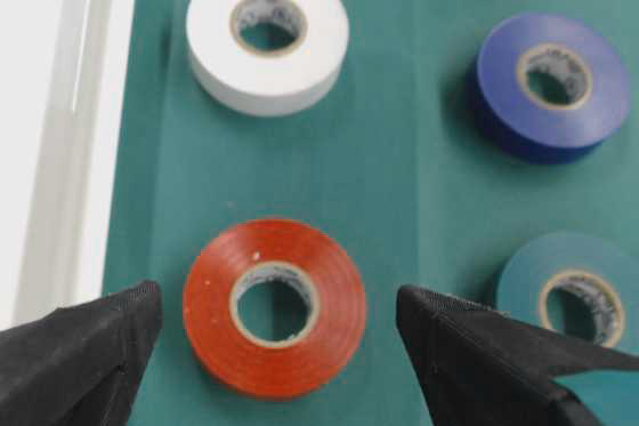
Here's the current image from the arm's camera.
Edge to edge, how wide is the red-orange roll?
1. 0.017 meters 2. 0.046 meters 3. 0.028 meters 4. 0.075 meters
-> 4
What's the depth to the red-orange roll?
1. 0.685 meters 2. 0.287 meters 3. 1.058 meters 4. 0.443 meters
-> 2
